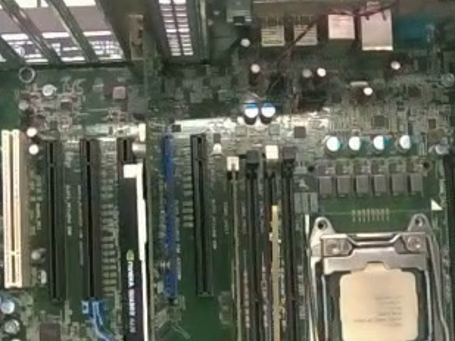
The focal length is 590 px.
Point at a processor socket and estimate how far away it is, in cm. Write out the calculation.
Pixel: (379, 329)
Endpoints: (311, 309), (441, 302)
Size in pixels = sqrt((441 - 311)^2 + (309 - 302)^2) = 130 px
Real size ≈ 7.3 cm
Depth = focal length * real size / size in pixels = 590 * 7.3 / 130 = 33.1 cm
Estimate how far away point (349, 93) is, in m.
0.334
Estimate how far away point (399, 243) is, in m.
0.328
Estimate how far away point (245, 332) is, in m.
0.325
